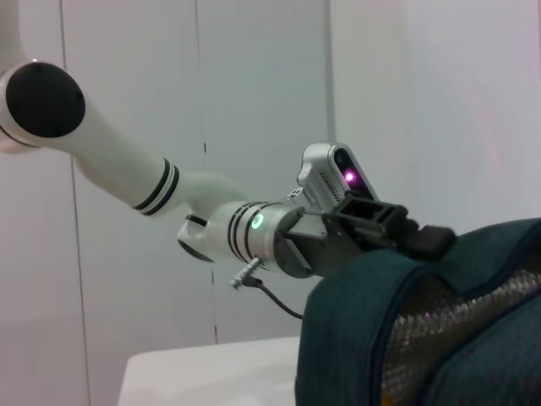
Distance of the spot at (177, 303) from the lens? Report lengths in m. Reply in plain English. It's roughly 1.51 m from the lens.
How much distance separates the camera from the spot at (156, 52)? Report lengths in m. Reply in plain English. That's 1.45 m.
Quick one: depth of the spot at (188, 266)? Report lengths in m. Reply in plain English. 1.50 m.
